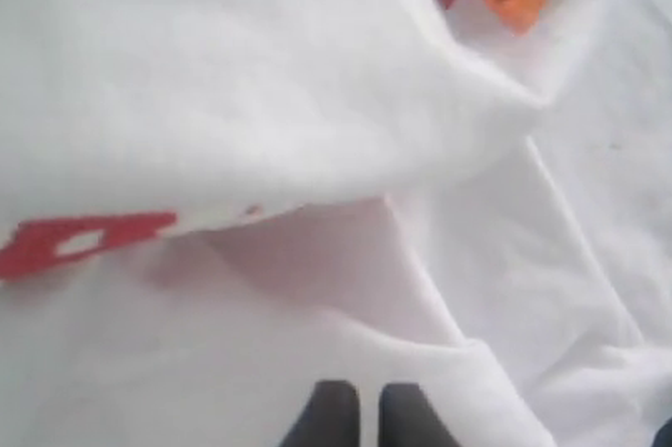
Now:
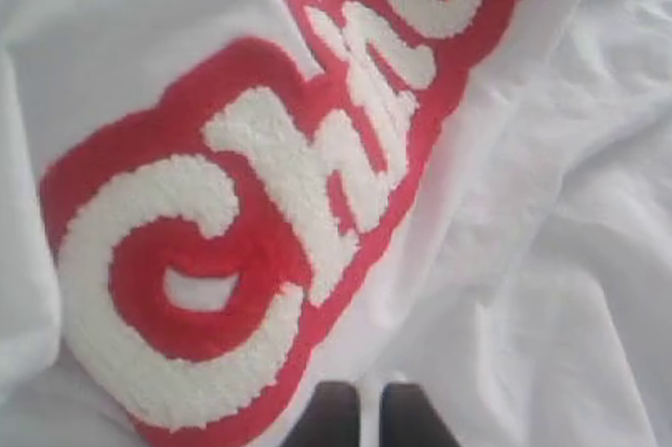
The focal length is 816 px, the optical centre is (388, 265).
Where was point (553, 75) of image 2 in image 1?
out of view
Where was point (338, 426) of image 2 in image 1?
on the gripper
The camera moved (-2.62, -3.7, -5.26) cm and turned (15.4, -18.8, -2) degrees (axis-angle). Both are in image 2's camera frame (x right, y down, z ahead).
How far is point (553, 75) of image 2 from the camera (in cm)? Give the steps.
Same point in image 1: out of view, so can't triangulate
Estimated depth ~ 31.7 cm
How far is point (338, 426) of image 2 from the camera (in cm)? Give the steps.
Same point in image 1: it moves with the camera, so can't triangulate
Estimated depth ~ 9.9 cm
